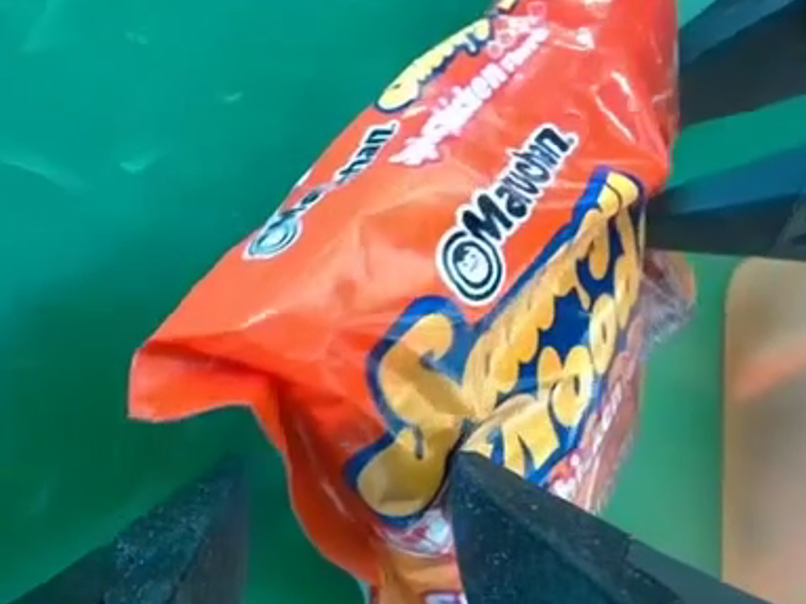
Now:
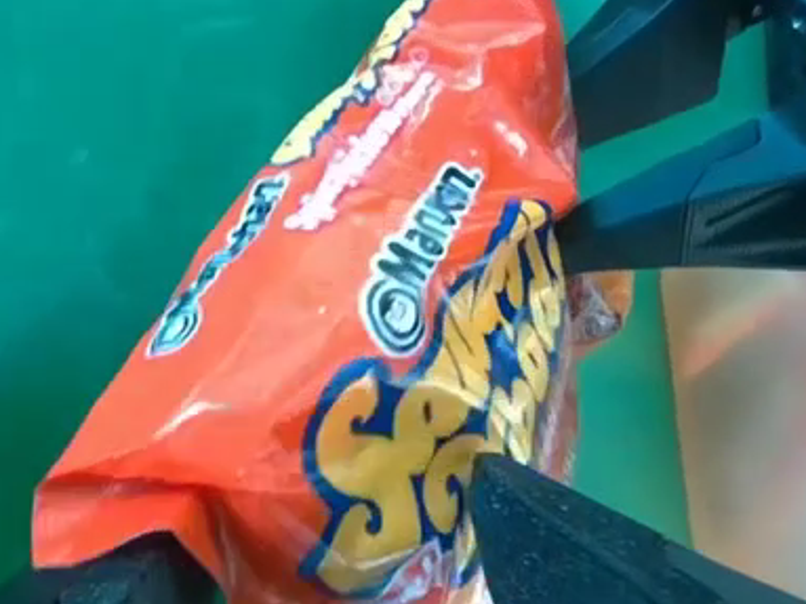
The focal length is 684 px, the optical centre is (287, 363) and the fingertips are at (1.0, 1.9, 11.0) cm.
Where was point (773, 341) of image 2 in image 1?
out of view
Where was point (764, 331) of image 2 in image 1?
out of view
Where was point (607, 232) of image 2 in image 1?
[702, 215]
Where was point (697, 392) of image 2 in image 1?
[747, 414]
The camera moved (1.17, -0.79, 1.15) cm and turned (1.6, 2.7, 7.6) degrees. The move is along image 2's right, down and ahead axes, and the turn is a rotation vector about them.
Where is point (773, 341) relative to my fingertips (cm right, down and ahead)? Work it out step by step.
Same point in image 1: out of view, so can't triangulate
Estimated depth ≈ 26.1 cm
Right of the camera ≈ 18.8 cm
Down from the camera ≈ -0.8 cm
Offset = (right, down, depth) − fingertips = (18.8, -0.8, 26.1) − (1.0, 1.9, 11.0) = (17.8, -2.7, 15.1) cm
Between the fingers? no
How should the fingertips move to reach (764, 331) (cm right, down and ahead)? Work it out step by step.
Same point in image 1: out of view, so can't triangulate
Estimated depth ≈ 26.2 cm
Right of the camera ≈ 18.5 cm
Down from the camera ≈ -1.2 cm
Offset = (right, down, depth) − fingertips = (18.5, -1.2, 26.2) − (1.0, 1.9, 11.0) = (17.5, -3.1, 15.2) cm
Between the fingers? no
